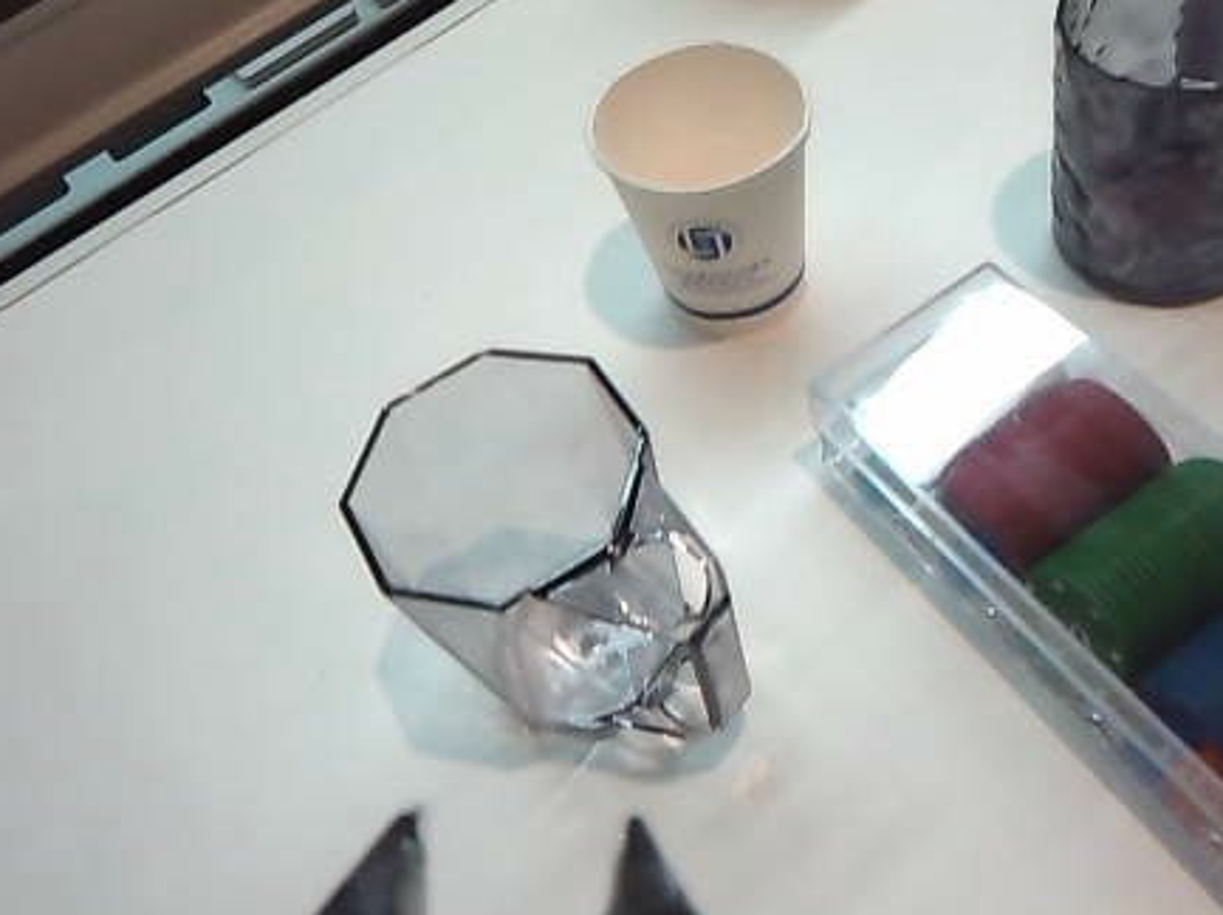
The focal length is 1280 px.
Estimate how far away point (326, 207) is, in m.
0.558
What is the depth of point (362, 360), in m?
0.497
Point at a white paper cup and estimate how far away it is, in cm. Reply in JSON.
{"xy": [696, 134], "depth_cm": 45.3}
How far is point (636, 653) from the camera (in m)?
0.336
